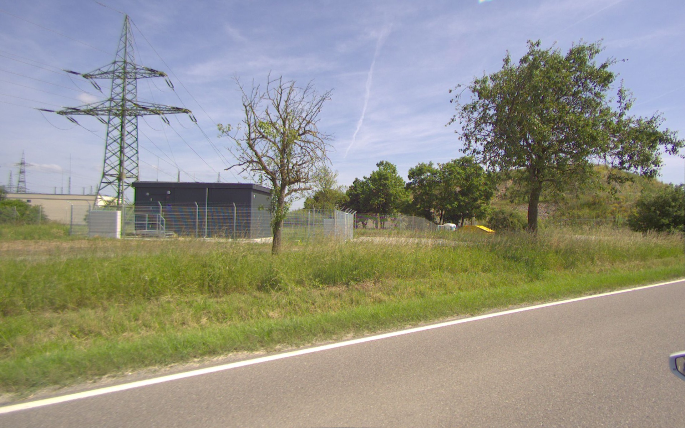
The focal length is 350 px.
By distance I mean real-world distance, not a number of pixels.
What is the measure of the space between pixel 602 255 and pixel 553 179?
363 cm

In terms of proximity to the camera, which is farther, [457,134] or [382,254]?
[457,134]

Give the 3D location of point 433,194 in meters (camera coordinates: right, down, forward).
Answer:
(13.23, -3.21, 52.71)

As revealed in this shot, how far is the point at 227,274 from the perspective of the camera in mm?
6631

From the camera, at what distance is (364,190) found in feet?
221

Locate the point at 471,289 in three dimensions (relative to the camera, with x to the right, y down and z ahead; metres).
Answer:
(2.64, 1.46, 7.33)

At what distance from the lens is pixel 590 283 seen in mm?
8529

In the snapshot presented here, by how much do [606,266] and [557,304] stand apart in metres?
7.99

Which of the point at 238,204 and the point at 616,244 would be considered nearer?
the point at 616,244

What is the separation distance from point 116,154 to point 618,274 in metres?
45.0

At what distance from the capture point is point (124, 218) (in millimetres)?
22757

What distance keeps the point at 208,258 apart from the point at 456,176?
46603 mm

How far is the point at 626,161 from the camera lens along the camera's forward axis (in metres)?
12.2

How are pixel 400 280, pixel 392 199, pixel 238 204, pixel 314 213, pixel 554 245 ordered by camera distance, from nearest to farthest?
pixel 400 280, pixel 554 245, pixel 314 213, pixel 238 204, pixel 392 199

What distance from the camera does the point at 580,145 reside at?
38.0 feet

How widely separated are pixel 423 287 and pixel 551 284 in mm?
2976

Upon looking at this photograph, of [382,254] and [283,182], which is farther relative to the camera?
[382,254]

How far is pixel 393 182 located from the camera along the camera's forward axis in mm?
69452

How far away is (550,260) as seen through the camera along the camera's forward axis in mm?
11199

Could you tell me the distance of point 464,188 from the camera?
49.1 m

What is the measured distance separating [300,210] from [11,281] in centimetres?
4992

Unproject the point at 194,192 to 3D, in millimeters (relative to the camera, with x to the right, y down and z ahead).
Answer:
(-10676, -1617, 24829)

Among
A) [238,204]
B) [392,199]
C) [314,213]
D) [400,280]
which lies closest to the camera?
[400,280]
